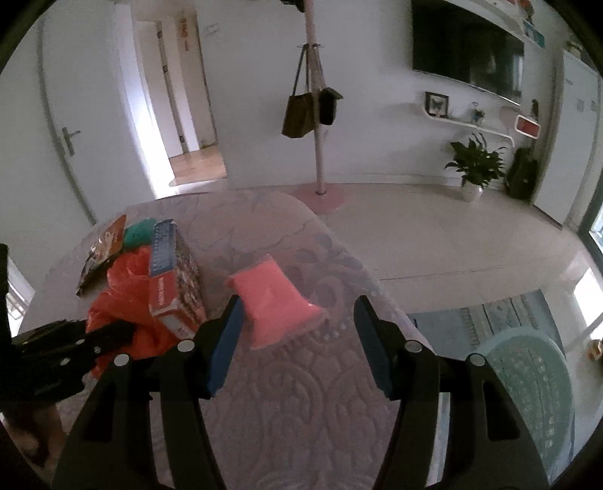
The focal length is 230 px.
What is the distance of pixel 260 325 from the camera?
137 mm

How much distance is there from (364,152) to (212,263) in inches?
61.80

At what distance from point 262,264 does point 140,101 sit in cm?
233.1

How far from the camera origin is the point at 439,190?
61.52 inches

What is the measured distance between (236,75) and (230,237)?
4.866ft

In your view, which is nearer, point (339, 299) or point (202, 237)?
point (339, 299)

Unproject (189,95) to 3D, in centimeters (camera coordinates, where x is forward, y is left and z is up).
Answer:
(229.2, 146.6, 196.0)

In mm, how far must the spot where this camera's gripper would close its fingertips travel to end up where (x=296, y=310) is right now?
17

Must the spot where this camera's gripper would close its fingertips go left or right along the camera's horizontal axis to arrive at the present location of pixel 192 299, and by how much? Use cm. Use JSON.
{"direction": "left", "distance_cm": 7.3}

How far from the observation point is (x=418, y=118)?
4.224 feet

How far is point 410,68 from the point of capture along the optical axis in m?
1.044

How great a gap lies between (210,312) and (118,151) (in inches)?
72.66

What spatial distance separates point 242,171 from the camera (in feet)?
5.489

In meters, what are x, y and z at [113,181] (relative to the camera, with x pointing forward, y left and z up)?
(1.222, 1.366, 0.468)

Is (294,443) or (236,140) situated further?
(236,140)

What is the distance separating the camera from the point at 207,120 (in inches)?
108.20

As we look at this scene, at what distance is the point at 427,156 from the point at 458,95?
22.55 inches

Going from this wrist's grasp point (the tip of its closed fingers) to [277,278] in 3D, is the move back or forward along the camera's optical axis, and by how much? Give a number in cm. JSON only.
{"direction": "forward", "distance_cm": 2.8}

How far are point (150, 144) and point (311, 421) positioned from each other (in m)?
2.368

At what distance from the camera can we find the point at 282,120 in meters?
1.389

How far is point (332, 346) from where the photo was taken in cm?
14.1

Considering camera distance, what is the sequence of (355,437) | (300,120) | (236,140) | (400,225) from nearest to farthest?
(355,437) < (300,120) < (400,225) < (236,140)

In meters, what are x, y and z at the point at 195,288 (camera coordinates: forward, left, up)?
(0.161, 0.080, -0.032)

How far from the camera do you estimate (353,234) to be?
4.188ft

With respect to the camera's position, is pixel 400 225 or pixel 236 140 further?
pixel 236 140

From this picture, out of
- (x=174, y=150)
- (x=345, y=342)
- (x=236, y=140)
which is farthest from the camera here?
(x=174, y=150)

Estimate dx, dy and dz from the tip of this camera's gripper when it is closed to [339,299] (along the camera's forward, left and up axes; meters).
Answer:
(0.037, -0.026, -0.003)
